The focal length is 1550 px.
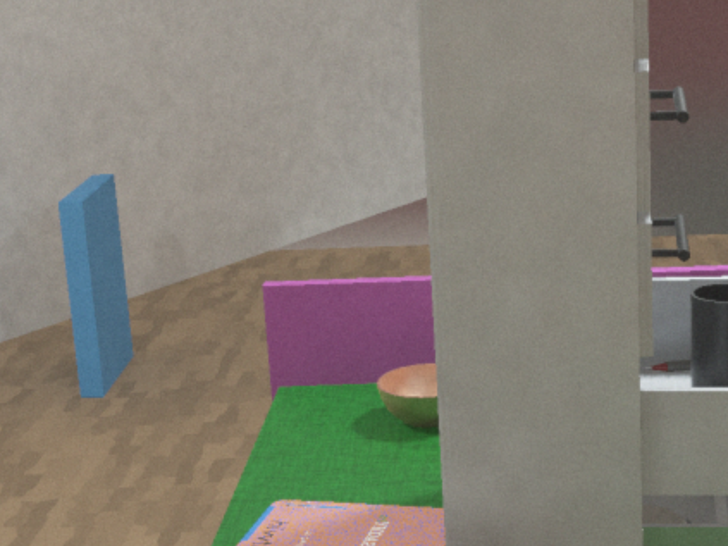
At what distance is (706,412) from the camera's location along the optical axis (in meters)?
1.305

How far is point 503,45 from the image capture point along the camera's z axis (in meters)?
1.237

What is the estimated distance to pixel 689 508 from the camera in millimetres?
1589

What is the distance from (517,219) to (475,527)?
0.281 metres

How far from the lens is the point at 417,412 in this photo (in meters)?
1.861

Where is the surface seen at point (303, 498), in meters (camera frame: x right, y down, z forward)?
(-0.066, 0.248, 1.717)

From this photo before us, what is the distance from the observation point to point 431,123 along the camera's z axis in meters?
1.265

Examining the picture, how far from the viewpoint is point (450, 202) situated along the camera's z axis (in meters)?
1.280

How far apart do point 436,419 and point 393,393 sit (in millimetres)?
61

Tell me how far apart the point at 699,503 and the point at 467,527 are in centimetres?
35.4

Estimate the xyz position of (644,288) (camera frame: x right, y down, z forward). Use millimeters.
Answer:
(234, 13, 1282)

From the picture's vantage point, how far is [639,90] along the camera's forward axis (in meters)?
1.238

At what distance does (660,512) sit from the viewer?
152.4 cm
